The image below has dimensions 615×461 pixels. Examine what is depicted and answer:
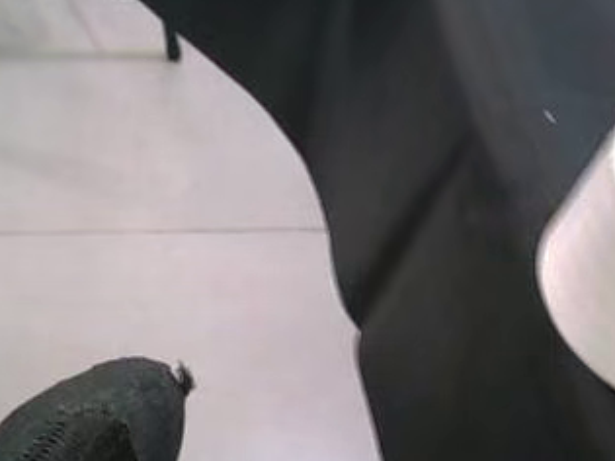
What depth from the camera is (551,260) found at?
0.775ft

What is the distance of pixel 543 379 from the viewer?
23.7 centimetres

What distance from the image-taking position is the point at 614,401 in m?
0.215

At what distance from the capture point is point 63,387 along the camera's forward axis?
8.8 centimetres

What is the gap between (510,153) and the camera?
0.897 feet

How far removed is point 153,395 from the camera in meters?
0.089

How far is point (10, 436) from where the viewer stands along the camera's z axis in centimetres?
7.7

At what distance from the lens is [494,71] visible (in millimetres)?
298
